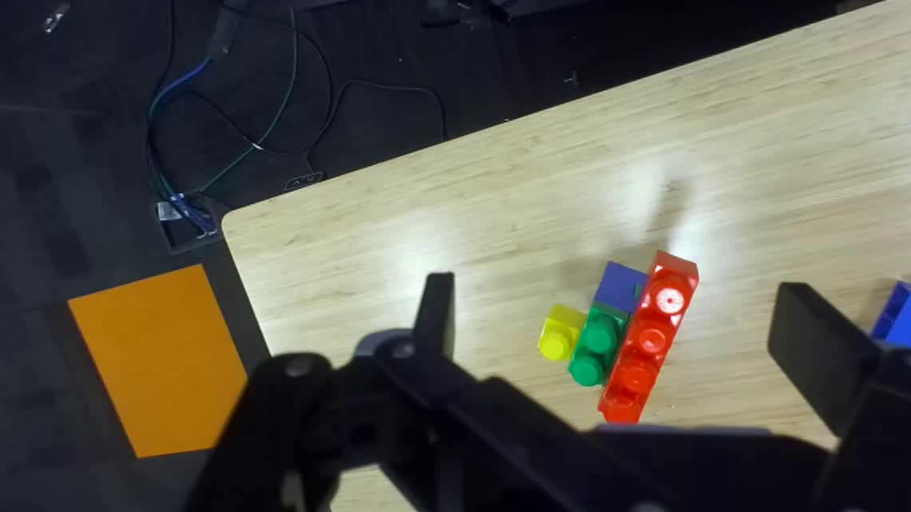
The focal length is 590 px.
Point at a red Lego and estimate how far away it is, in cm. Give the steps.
Position in the image: (652, 338)
Endpoints: (627, 333), (669, 350)
Span in pixels = √((669 - 627)² + (350 - 333)²) = 45 px
Physical span ≈ 3.2 cm
Depth = focal length × physical span / span in pixels = 590 × 3.2 / 45 = 42.0 cm
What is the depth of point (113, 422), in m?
2.197
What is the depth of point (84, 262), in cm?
201.4
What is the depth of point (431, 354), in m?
0.116
